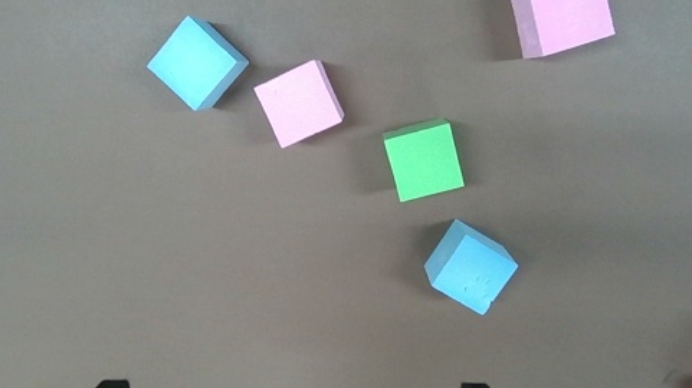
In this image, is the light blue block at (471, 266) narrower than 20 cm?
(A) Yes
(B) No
(A)
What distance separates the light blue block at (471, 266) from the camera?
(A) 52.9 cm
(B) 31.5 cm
(A)
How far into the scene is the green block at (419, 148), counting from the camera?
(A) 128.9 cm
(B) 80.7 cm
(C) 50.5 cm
(C)
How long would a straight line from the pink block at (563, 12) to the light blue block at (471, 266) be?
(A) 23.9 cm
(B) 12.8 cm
(A)
